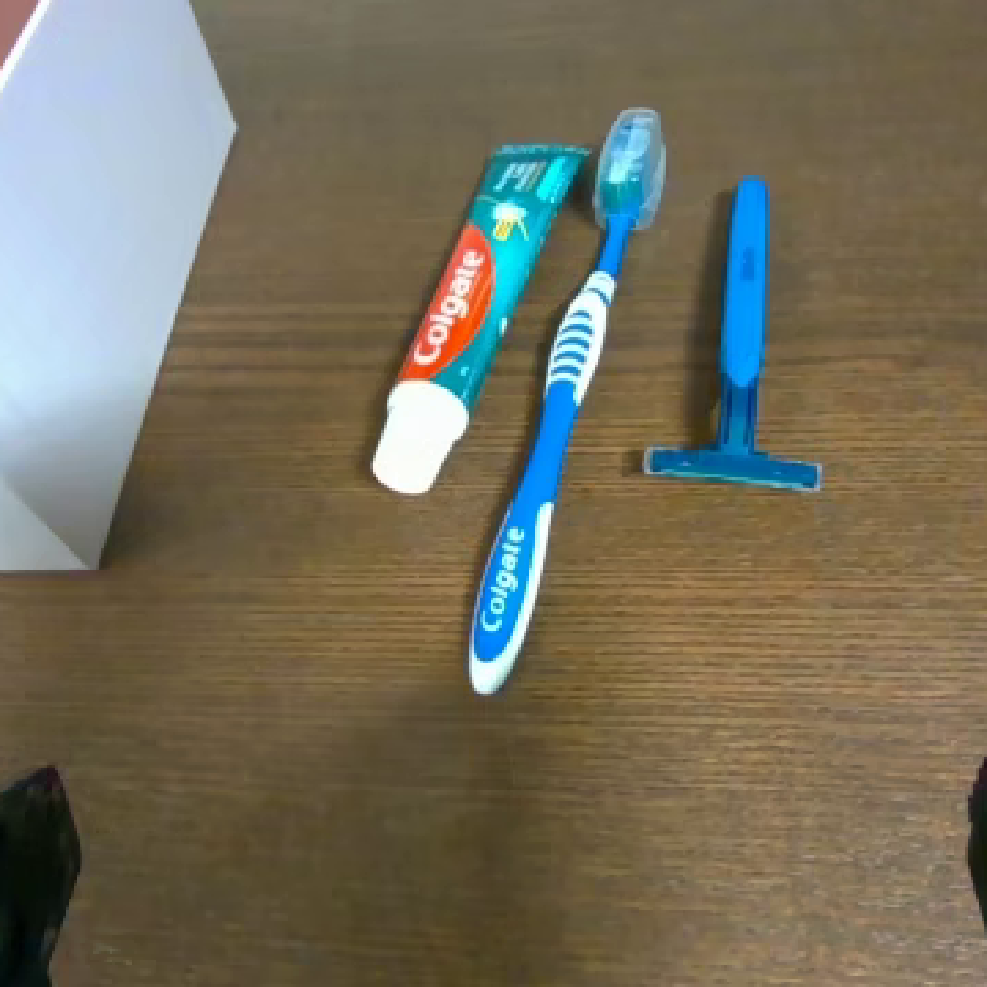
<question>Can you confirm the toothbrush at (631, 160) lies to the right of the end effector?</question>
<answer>Yes</answer>
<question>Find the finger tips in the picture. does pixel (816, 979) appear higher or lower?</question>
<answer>In the picture, pixel (816, 979) appears lower than the finger tips.</answer>
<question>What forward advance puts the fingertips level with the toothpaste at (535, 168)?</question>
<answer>Close to 23.3 cm.</answer>
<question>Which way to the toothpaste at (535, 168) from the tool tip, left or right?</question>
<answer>For the toothpaste at (535, 168), it's right.</answer>
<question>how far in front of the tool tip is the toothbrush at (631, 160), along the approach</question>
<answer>Close to 21.6 cm.</answer>
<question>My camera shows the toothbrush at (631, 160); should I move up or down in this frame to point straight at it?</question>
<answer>Up, toward the toothbrush at (631, 160).</answer>
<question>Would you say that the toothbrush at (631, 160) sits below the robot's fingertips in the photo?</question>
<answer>No.</answer>
